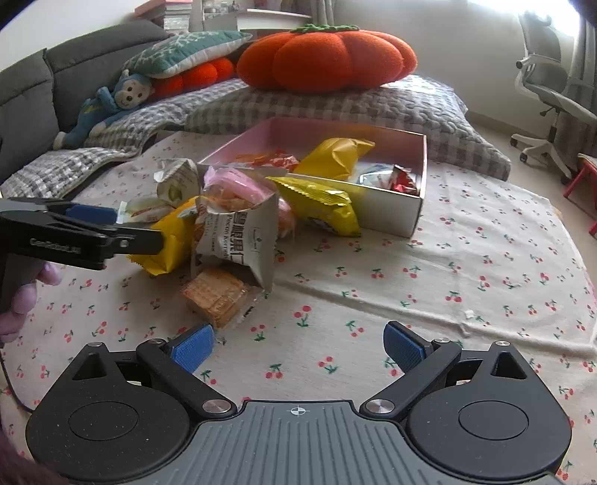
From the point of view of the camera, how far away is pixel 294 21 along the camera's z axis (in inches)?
54.61

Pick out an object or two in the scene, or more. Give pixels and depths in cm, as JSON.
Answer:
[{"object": "grey paper bag", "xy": [239, 239], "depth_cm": 20.3}, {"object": "square biscuit pack", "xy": [216, 295], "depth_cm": 18.9}, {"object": "cherry cloth", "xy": [429, 284], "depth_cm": 21.2}]

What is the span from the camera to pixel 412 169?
35.5cm

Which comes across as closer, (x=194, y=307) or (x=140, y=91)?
(x=194, y=307)

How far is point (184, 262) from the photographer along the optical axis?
249mm

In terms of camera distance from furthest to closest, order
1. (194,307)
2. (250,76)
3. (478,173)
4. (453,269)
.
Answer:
(250,76) → (478,173) → (453,269) → (194,307)

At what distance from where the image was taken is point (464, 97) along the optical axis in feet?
5.233

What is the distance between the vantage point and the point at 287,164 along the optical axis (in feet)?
1.029

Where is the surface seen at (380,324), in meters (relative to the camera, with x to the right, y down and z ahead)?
(0.058, 0.048, 0.188)

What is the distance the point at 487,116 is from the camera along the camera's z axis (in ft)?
5.220

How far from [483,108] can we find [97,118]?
92.75 inches

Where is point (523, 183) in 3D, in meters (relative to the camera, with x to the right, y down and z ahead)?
(1.109, -0.367, 1.009)

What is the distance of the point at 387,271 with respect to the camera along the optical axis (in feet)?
0.741

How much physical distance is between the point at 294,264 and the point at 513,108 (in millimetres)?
2334

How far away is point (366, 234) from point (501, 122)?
2.241 metres

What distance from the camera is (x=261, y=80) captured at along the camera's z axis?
44.7cm

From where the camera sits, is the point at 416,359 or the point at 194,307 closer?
the point at 416,359

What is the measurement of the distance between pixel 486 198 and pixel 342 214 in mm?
240
